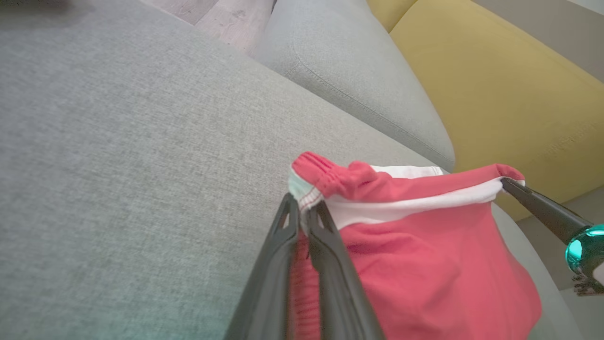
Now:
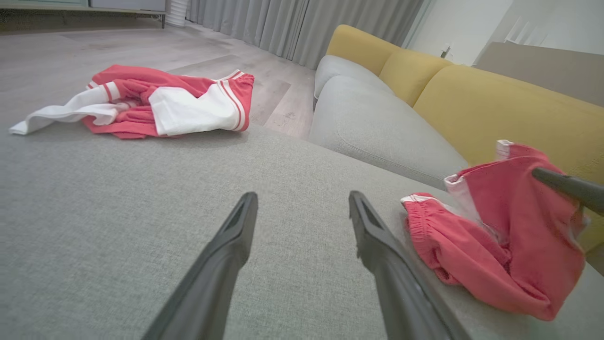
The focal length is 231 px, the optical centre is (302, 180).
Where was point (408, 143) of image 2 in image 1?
[382, 79]
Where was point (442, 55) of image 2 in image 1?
out of view
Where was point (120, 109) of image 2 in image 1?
out of view
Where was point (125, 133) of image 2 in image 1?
out of view
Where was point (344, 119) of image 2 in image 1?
[306, 27]
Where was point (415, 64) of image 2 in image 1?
out of view
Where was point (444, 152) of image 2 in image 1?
[418, 97]
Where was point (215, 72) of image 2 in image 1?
out of view
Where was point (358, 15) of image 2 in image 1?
out of view
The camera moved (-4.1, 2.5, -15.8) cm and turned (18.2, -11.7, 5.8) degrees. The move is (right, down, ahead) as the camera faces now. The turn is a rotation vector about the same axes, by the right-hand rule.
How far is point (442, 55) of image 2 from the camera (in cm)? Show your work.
Same point in image 1: out of view, so can't triangulate
Estimated depth: about 202.7 cm
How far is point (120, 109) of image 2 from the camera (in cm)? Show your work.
Same point in image 1: out of view, so can't triangulate
Estimated depth: about 29.0 cm
